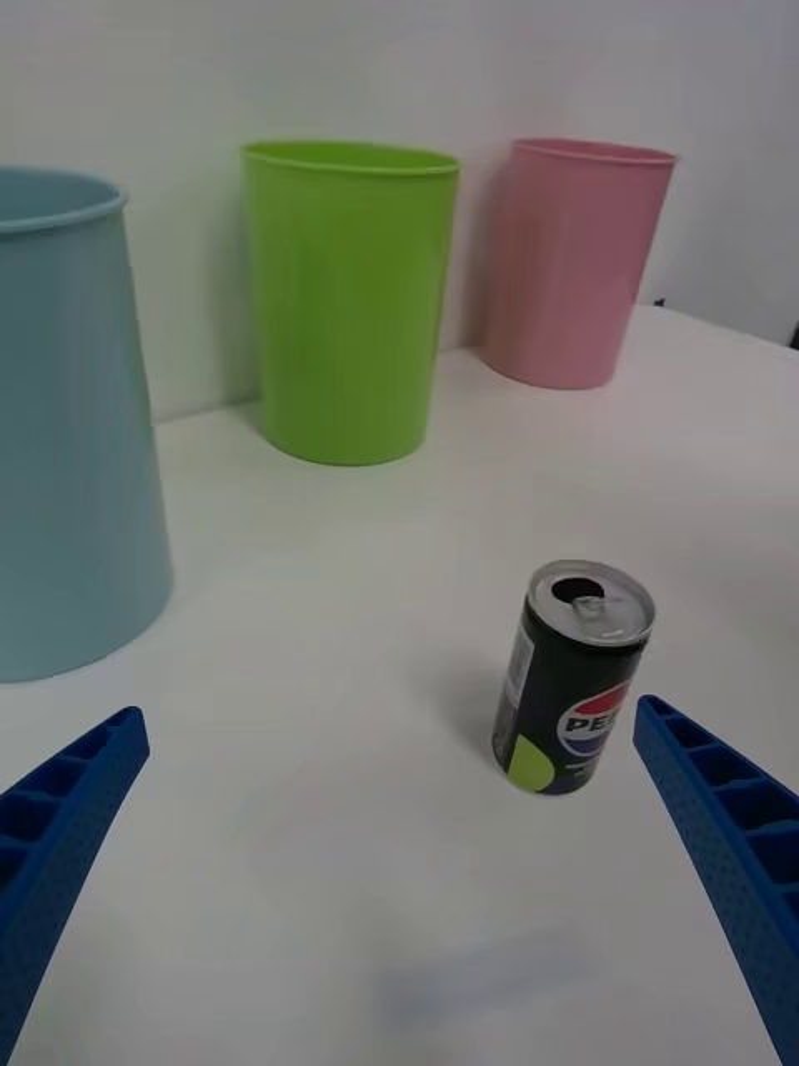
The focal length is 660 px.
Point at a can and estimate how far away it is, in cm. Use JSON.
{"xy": [571, 678], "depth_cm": 26.3}
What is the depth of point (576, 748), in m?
0.288
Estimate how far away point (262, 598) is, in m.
0.411
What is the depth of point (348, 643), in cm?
38.4
